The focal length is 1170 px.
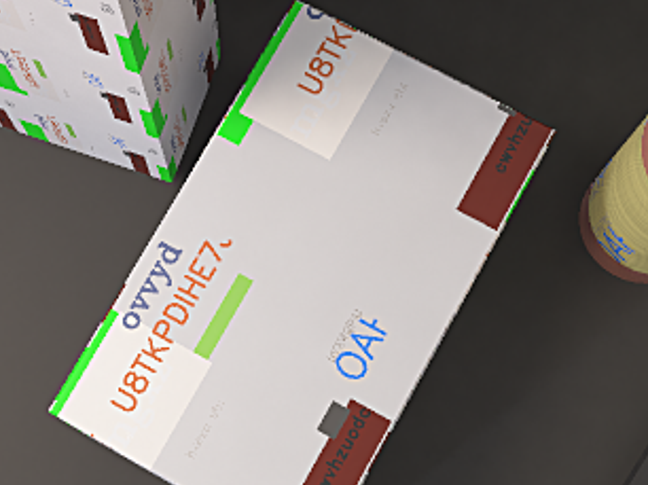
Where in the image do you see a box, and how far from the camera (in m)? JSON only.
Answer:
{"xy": [303, 280], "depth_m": 0.399}

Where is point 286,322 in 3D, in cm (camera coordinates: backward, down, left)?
(-39.5, 2.7, 1.3)

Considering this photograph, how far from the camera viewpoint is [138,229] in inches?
18.72

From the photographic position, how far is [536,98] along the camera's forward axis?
0.50m

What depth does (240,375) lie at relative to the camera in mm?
390

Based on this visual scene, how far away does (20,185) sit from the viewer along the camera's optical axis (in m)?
0.48

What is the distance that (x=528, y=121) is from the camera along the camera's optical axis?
0.42 meters

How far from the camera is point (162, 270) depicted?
39.9cm

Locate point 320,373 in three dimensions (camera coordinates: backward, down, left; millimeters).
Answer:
(-391, 44, 1)

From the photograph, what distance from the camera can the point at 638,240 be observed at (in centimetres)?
43.5

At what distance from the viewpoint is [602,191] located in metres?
0.45
